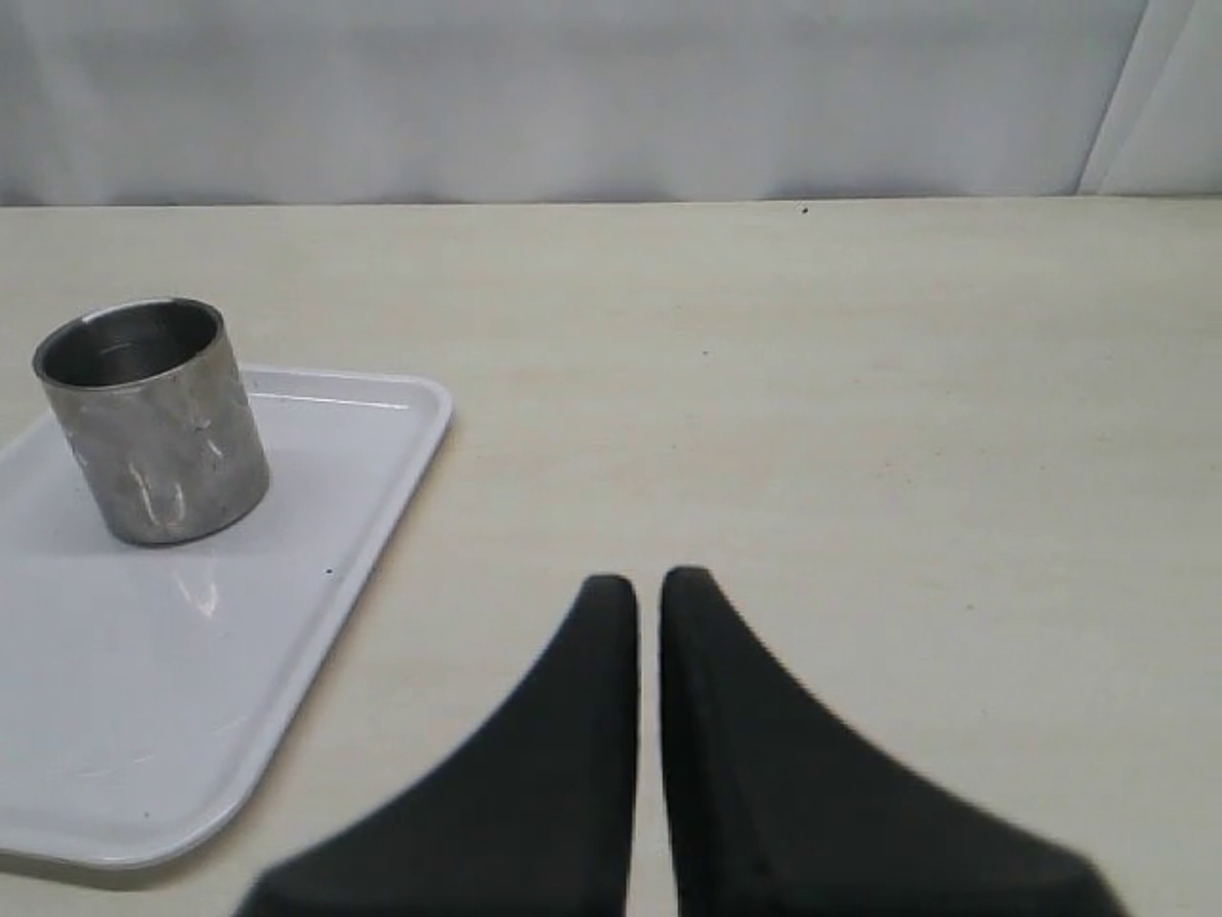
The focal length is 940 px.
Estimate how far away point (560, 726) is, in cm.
8.3
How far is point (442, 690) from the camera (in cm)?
34.0
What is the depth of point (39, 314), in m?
0.580
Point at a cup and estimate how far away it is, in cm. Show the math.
Location: (201, 482)
Endpoints: (116, 307), (193, 539)
Size in the image = √((193 - 116)² + (539 - 307)²) = 244 px
Physical size ≈ 10.5 cm
Depth = focal length · physical size / size in the image = 940 · 10.5 / 244 = 40.5 cm
